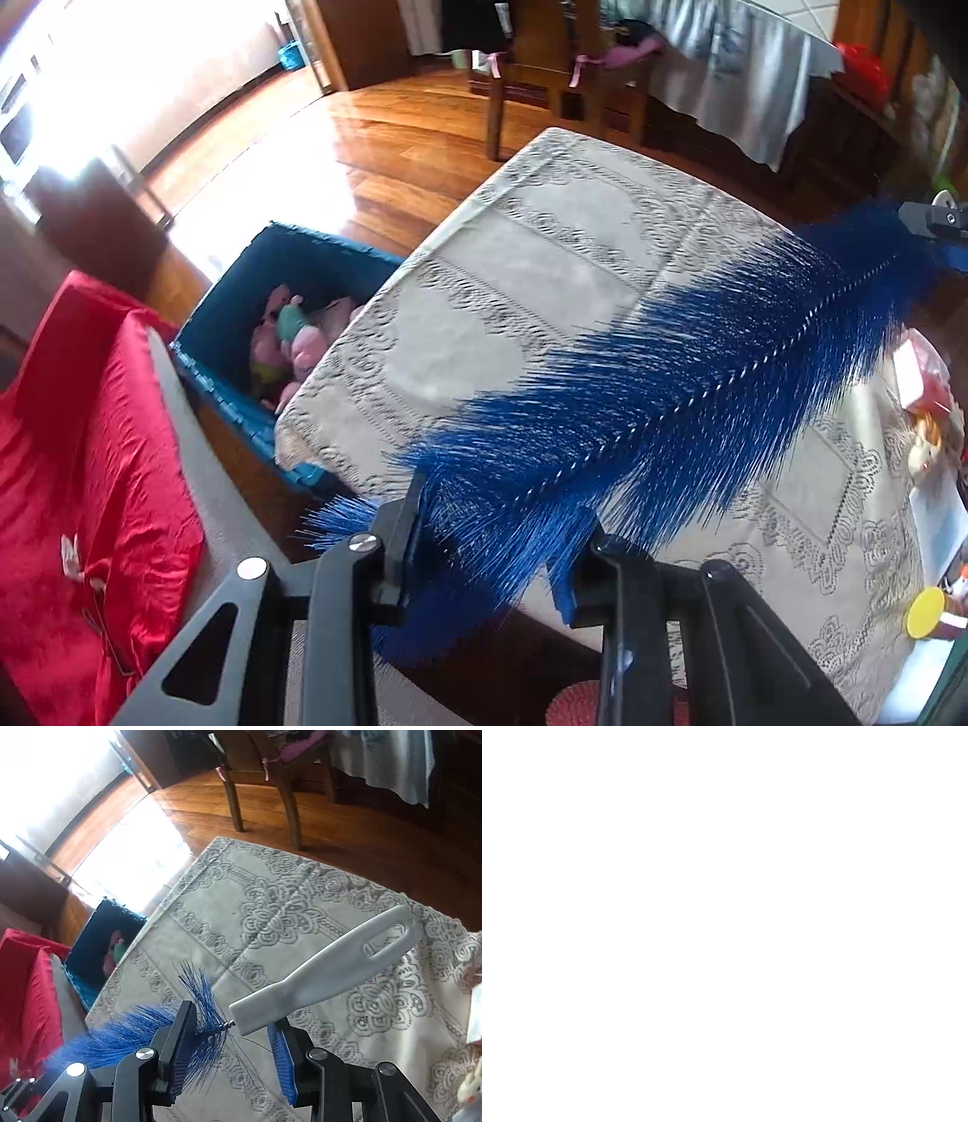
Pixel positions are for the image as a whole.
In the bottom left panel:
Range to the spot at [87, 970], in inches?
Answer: around 38.3 inches
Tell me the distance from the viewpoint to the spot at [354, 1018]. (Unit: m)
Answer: around 0.290 metres
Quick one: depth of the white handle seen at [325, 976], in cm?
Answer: around 9.0 centimetres
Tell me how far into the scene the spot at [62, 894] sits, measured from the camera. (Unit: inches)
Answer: around 73.9 inches
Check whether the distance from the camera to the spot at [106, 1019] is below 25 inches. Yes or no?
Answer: yes
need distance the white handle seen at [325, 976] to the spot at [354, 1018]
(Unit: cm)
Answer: around 26.1 centimetres
